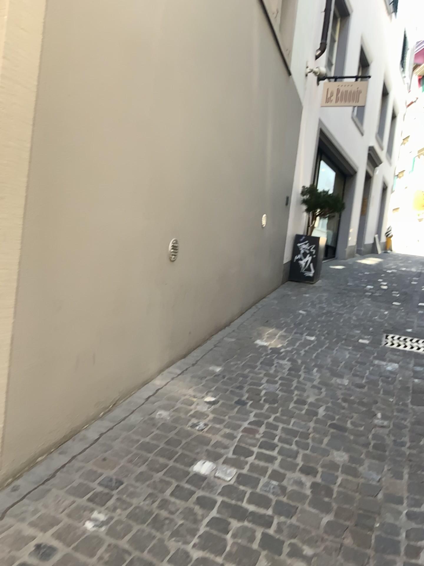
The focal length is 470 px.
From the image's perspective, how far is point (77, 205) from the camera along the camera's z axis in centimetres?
213

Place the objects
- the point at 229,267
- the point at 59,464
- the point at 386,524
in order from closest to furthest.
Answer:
the point at 386,524 → the point at 59,464 → the point at 229,267

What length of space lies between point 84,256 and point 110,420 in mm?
901

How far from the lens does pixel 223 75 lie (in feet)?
12.1

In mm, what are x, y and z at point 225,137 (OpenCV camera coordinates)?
(103, -1205, 3953)

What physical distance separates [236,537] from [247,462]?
51 centimetres

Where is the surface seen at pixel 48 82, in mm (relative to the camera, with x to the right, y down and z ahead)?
(-648, -785, 1863)

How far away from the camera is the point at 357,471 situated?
226 centimetres

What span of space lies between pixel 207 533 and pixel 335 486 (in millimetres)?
680

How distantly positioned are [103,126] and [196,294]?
1.78 metres

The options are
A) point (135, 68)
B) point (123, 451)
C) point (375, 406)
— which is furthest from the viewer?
point (375, 406)

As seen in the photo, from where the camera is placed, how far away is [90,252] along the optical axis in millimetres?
2271

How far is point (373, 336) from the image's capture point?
4.57 m

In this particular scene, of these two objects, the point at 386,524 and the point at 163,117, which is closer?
the point at 386,524

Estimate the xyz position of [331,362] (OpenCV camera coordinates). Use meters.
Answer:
(0.94, 0.64, 3.75)

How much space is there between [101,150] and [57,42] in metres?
0.50

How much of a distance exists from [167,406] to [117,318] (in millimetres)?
599

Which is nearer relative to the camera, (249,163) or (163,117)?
(163,117)

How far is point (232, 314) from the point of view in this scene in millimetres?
4770

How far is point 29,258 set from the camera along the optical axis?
6.16 feet

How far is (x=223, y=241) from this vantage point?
167 inches

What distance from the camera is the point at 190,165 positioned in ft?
10.8

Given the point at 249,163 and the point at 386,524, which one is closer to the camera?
the point at 386,524
